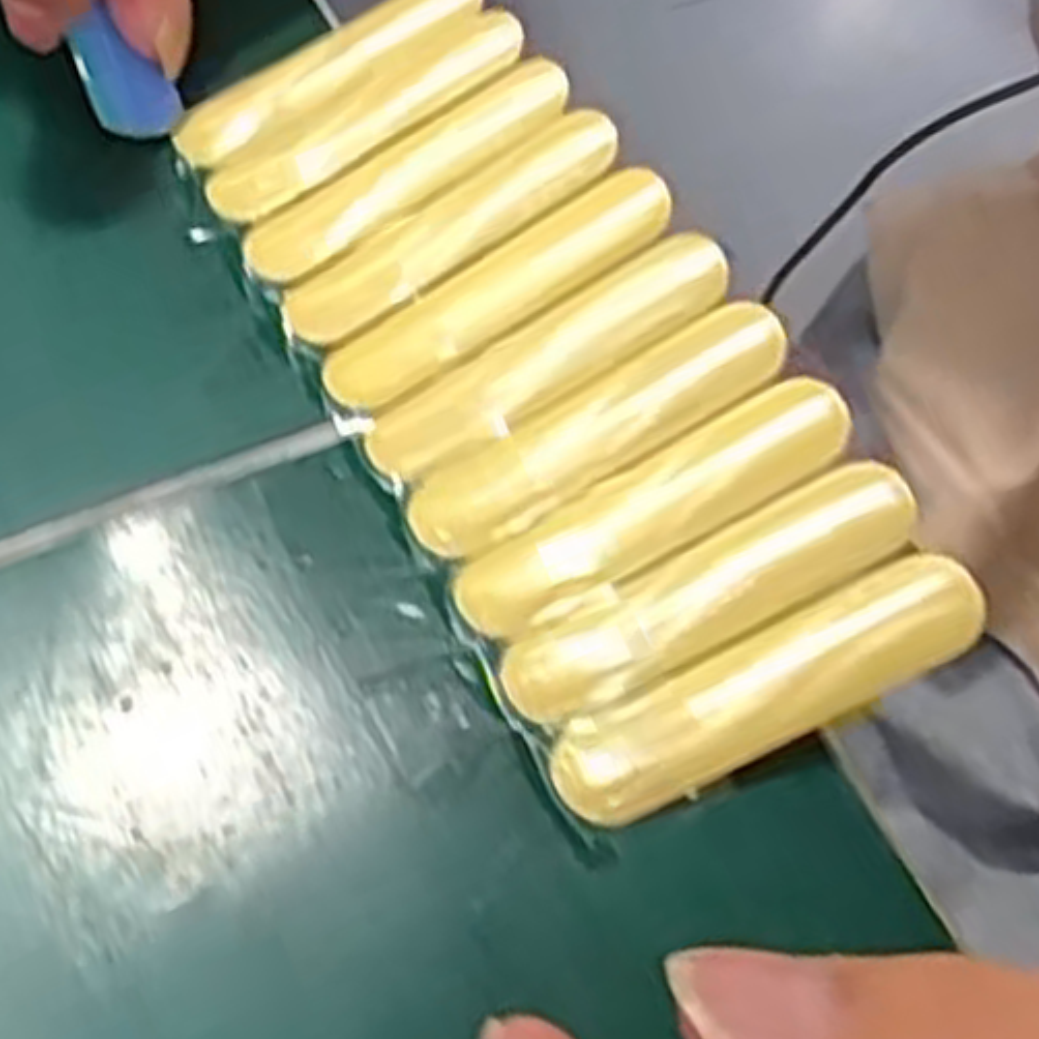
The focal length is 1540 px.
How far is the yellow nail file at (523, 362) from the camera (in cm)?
24.1
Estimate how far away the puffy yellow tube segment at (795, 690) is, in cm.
21.1
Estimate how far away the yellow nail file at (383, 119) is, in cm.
27.4
